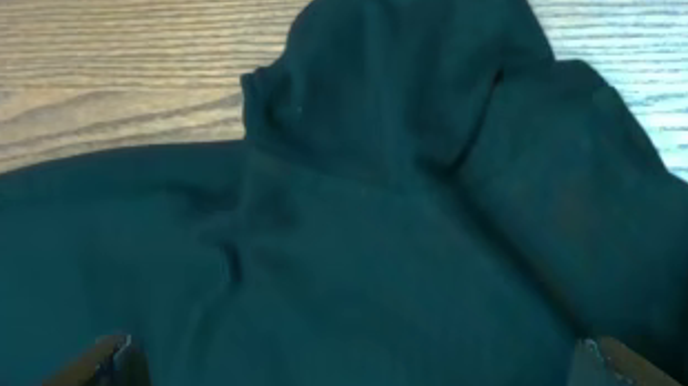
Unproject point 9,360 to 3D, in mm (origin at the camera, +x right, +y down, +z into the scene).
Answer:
(-183, 91, 410)

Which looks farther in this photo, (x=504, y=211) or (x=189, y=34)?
(x=189, y=34)

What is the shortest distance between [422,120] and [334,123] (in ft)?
0.150

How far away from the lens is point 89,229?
1.327 ft

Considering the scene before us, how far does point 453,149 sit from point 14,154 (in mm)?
269

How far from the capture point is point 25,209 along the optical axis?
423 mm

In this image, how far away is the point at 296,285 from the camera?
0.356 meters

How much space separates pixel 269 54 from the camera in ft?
1.245

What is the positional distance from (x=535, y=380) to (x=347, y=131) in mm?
140

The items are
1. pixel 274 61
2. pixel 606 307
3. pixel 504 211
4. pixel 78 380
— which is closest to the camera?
pixel 78 380

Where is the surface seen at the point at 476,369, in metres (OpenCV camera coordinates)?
(0.057, 0.075, 0.319)

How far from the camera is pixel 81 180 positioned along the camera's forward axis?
0.412 metres

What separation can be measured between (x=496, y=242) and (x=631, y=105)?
3.35 inches

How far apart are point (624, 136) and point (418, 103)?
0.093m

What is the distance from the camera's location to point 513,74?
328 millimetres

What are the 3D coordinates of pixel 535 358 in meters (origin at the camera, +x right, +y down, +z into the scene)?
(0.081, 0.068, 0.309)

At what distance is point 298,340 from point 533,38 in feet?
0.590

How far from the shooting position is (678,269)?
286 millimetres

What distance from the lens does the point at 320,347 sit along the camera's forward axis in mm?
348

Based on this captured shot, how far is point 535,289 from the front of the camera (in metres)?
0.313

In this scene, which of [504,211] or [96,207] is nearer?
[504,211]

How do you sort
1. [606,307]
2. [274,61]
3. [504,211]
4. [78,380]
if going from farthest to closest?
1. [274,61]
2. [504,211]
3. [606,307]
4. [78,380]

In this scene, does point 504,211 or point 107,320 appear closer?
point 504,211
